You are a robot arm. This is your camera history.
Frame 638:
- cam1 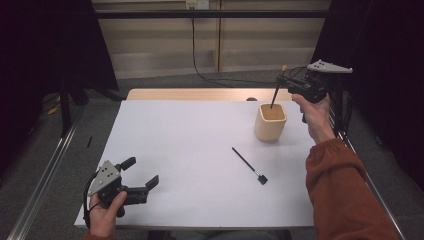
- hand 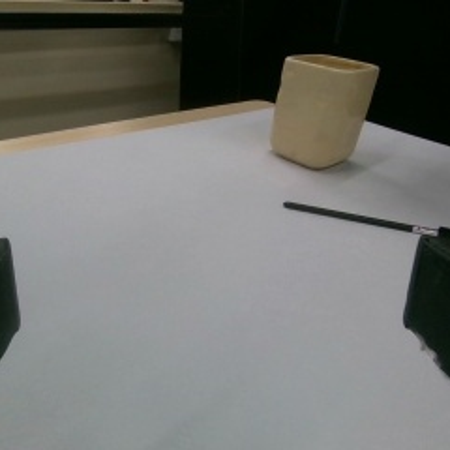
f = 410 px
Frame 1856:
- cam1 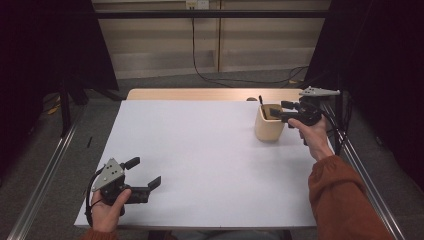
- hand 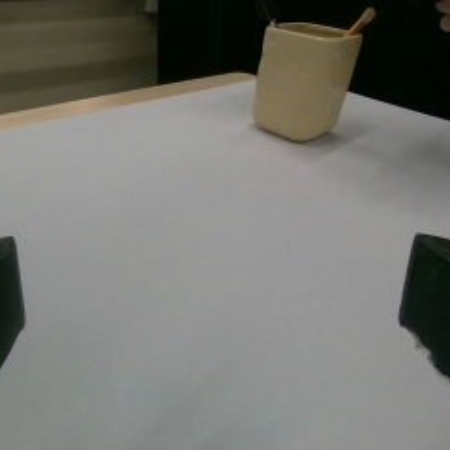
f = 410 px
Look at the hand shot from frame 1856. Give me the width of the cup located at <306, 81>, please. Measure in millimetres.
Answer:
95 millimeters.
